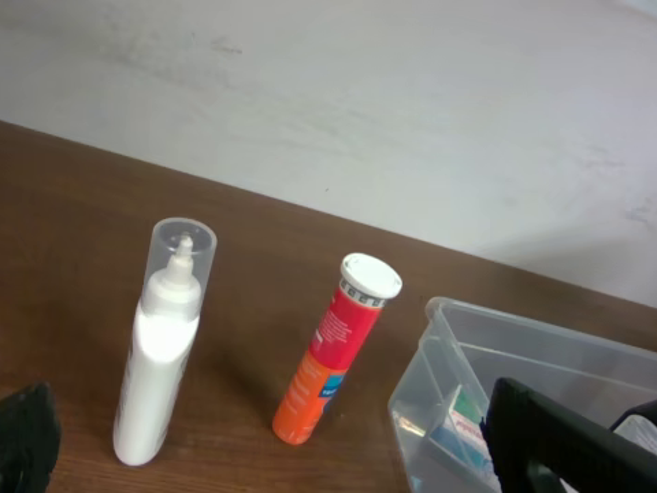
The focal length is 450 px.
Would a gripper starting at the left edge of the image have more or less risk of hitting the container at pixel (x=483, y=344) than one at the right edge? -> less
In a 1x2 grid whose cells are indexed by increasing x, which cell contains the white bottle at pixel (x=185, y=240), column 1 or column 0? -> column 0
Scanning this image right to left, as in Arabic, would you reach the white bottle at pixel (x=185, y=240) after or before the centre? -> after
